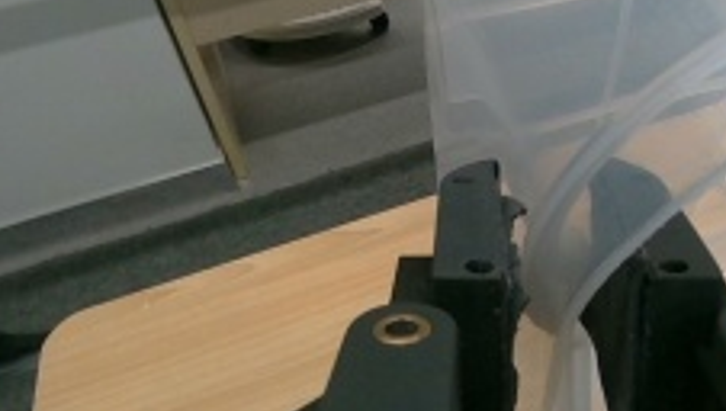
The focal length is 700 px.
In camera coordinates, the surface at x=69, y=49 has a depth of 131 cm.
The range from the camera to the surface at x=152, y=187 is 151 cm.
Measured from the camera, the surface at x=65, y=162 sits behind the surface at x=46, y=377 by 99 cm.
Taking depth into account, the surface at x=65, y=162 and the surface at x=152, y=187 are 16 cm apart.
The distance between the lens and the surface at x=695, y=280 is 7 cm.
